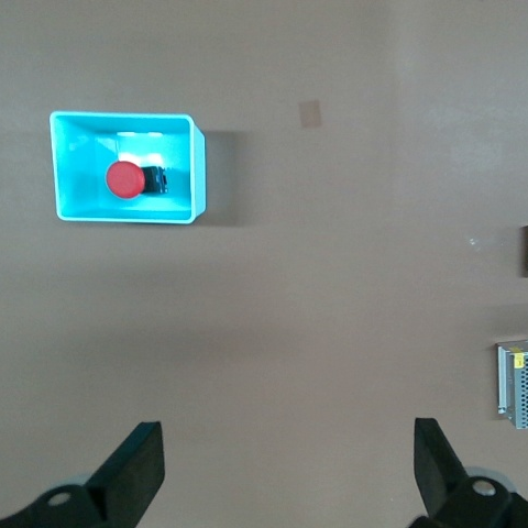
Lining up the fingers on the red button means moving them 7.2 inches to the left and 5.2 inches up.
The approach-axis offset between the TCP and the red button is 10.7 inches.
